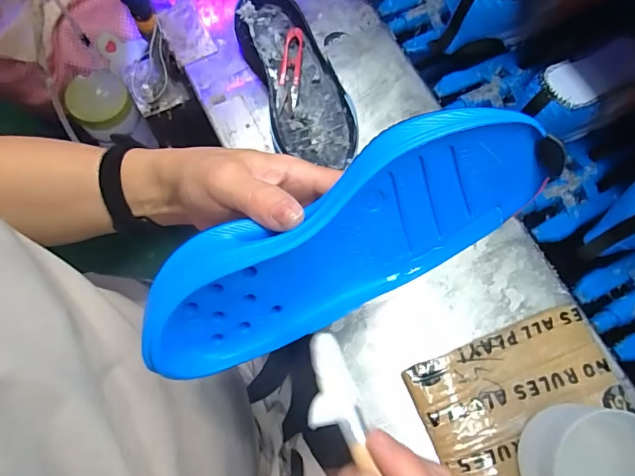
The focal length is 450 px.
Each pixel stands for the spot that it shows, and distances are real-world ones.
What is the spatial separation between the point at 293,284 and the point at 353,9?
428 millimetres

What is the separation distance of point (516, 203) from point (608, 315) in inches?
10.96

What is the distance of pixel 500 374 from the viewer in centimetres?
40.3

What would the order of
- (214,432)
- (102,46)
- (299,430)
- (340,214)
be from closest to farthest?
(340,214) < (214,432) < (299,430) < (102,46)

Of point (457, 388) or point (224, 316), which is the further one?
point (457, 388)

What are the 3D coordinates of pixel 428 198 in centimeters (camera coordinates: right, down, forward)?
(6.7, -2.4, 26.8)

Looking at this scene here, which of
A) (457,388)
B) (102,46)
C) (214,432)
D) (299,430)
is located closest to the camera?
(214,432)

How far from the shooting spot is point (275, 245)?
23.8cm

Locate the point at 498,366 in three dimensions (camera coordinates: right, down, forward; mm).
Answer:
(165, 117, 405)

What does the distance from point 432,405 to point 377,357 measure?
0.063 metres

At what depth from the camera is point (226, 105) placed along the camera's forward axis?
1.679ft

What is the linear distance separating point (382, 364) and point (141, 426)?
214 mm

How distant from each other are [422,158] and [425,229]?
5.1cm

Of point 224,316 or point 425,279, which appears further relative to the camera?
point 425,279

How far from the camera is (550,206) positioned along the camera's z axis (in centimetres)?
50.4

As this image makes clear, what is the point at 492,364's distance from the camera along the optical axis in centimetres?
40.5

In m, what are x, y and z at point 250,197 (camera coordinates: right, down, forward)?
(-0.038, -0.023, 0.256)

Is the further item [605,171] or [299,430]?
[299,430]

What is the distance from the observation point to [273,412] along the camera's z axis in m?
0.525

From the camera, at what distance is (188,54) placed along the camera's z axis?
0.535 m

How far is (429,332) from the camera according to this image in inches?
16.69

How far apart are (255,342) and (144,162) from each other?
16.1 cm

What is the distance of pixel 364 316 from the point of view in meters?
0.432
